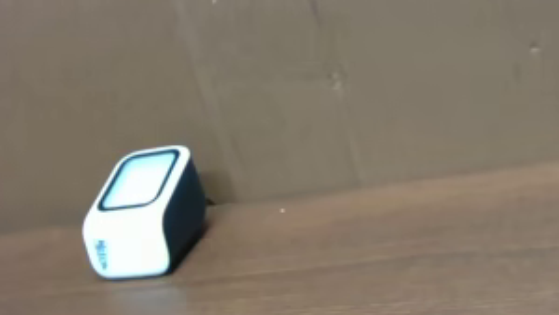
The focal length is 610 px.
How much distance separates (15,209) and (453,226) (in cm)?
59.0

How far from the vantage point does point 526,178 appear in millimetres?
561

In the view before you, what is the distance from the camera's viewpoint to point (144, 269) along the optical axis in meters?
0.583

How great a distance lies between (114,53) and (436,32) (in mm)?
346

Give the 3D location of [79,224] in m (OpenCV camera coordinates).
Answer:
(-0.249, 0.086, 0.787)

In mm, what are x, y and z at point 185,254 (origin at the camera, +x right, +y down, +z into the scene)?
(-93, 98, 616)

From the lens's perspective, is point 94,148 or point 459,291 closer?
point 459,291

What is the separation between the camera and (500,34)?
0.555 meters

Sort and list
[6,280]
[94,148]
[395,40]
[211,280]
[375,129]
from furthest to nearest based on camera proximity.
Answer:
[94,148] > [6,280] > [375,129] > [395,40] > [211,280]

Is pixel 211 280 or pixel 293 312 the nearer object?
pixel 293 312

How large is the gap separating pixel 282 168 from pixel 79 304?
0.819ft

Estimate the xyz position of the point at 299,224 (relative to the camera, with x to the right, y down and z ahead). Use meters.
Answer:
(0.021, 0.068, 0.605)

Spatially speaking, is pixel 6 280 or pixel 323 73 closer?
pixel 323 73

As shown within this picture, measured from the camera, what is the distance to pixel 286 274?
51.8 centimetres

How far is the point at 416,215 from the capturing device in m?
0.555

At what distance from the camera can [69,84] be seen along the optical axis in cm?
72.5

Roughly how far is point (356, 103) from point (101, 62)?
28.7 centimetres

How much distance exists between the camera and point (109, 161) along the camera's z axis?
750 millimetres

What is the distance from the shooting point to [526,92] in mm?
565

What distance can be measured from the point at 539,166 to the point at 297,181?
258 mm

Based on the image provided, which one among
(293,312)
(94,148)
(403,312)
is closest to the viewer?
(403,312)

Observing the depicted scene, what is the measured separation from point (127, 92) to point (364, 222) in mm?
311

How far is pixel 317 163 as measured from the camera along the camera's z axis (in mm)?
662
